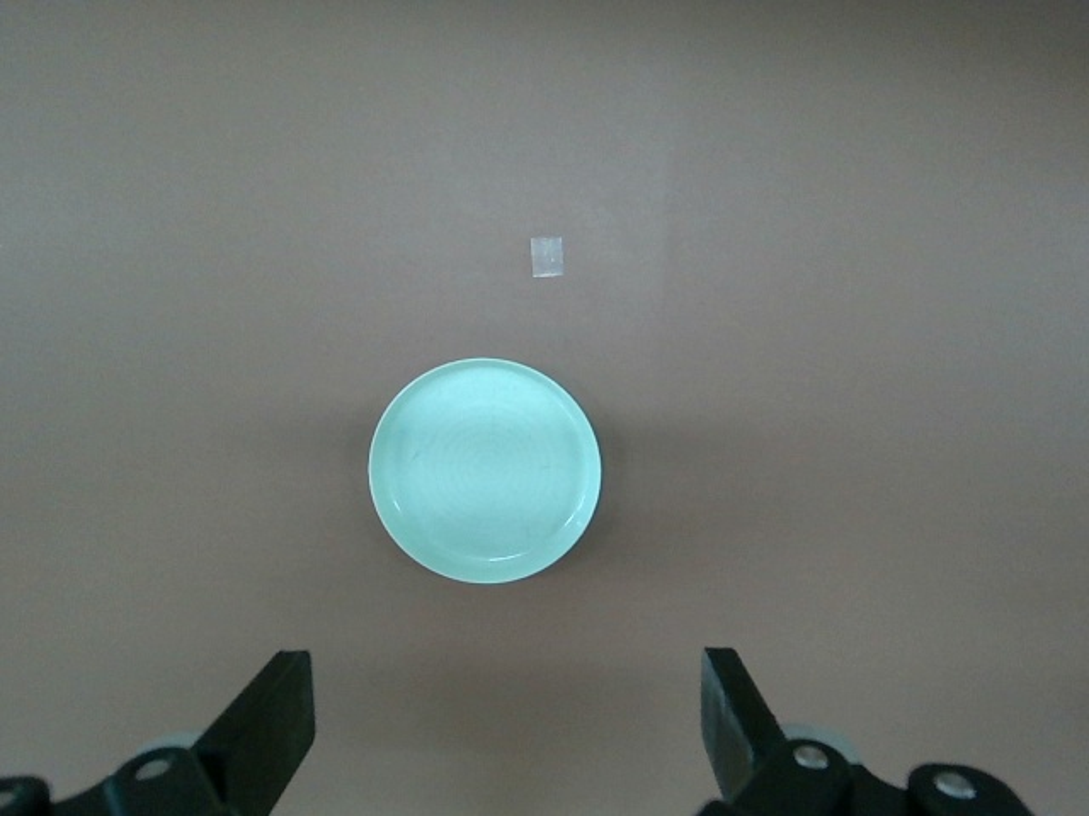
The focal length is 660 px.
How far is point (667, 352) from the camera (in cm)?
52.4
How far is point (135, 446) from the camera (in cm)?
53.4
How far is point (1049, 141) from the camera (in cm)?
49.7
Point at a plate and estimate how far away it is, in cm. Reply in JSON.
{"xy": [485, 458], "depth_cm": 53.6}
